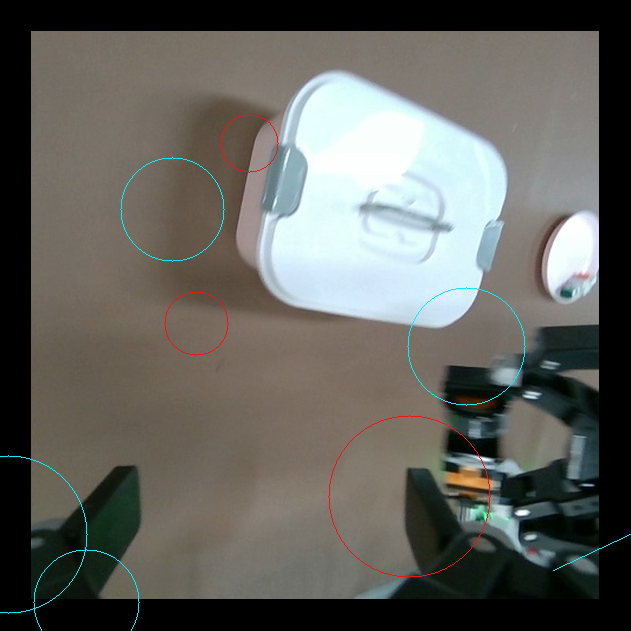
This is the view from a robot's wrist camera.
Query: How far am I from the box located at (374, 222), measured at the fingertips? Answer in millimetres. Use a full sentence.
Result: The Euclidean distance from the gripper fingertips to the box located at (374, 222) is 391 mm.
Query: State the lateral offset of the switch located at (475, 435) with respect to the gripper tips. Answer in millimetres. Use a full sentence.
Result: In the left-right direction, the switch located at (475, 435) is displaced from the claw by 109 mm right.
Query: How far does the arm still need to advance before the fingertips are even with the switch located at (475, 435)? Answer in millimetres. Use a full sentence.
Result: Depth-wise, along the approach, the switch located at (475, 435) lies in front of the fingers by 95 mm.
